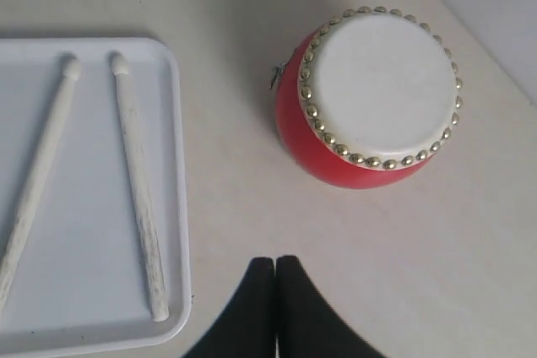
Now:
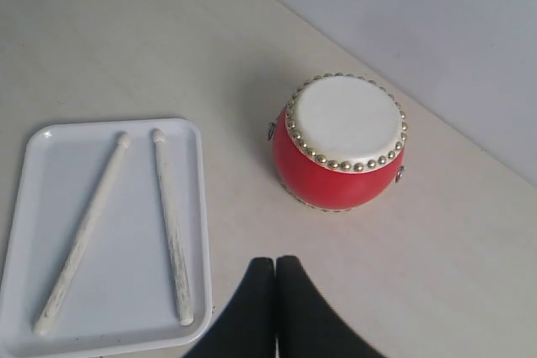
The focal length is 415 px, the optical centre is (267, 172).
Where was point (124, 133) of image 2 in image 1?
[72, 58]
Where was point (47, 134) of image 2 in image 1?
out of view
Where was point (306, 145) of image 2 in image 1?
[323, 128]
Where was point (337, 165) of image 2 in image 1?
[362, 161]
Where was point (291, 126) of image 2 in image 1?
[306, 95]
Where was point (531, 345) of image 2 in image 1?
[534, 343]
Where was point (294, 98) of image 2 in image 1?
[313, 48]
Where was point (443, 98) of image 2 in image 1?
[503, 31]
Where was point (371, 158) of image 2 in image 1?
[409, 153]
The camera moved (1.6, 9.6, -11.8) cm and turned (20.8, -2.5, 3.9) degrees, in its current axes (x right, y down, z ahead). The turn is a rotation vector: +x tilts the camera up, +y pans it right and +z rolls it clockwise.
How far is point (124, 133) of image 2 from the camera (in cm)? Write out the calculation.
In image 1: (72, 58)
Lens distortion: small
With the camera's turn undone = (72, 58) rotated by (-20.8, 2.5, -3.9) degrees = (97, 224)
Parallax in y = 224 - 133 = 91 px
Pixels from centre = 224 - 172 = 52 px
Depth = (focal length * move down - pixels from centre * move ahead) / parallax = (415 * 9.6 - 52 * (-11.8)) / 91 = (3984 - (-613.6)) / 91 = 4597.6 / 91 = 50.5 cm
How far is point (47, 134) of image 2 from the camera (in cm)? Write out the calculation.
In image 1: out of view, so can't triangulate
Depth by eye ~ 48.9 cm
